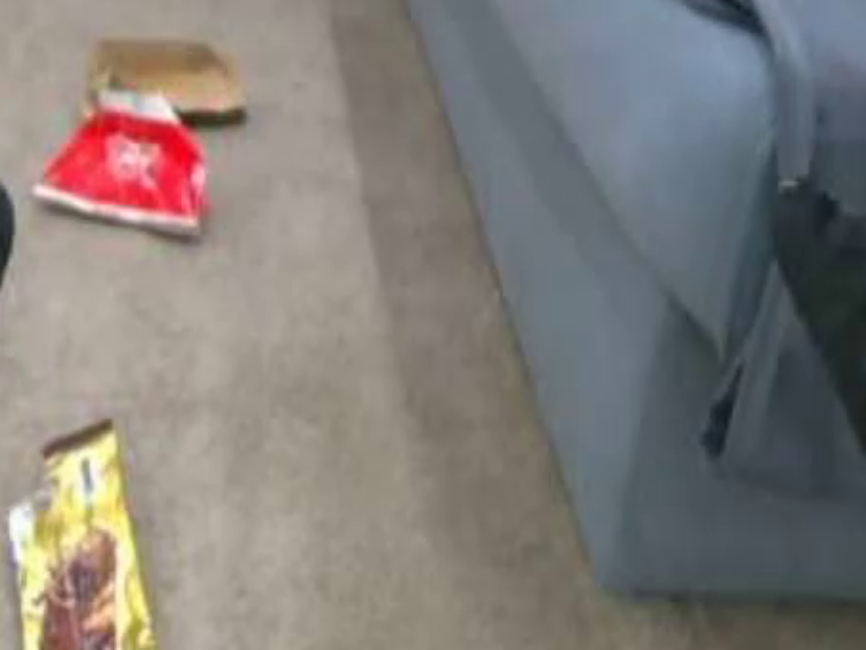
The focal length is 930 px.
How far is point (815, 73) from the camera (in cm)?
42.7
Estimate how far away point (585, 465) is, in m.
0.636
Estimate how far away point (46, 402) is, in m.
0.708
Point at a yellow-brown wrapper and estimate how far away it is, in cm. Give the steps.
Position in the image: (90, 582)
Edge pixels: (16, 603), (144, 583)
Apparent size = √((144 − 16)² + (603 − 583)²) = 130 px
True size ≈ 7.7 cm
Depth = focal length × true size ÷ apparent size = 930 × 7.7 ÷ 130 = 55.1 cm
